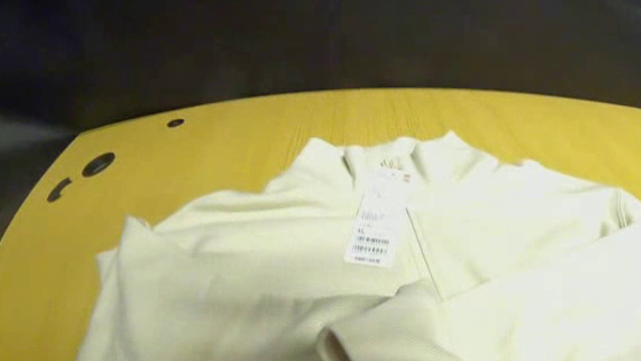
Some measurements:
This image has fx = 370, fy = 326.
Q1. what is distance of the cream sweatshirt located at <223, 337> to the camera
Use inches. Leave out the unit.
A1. 8.4

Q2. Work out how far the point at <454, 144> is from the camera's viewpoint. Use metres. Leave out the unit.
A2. 0.367

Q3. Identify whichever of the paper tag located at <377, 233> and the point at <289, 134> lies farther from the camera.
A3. point at <289, 134>

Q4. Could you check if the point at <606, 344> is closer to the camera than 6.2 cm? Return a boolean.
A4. False

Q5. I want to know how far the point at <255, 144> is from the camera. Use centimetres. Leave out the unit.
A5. 43.0

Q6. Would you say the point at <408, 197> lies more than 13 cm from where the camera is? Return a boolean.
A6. True

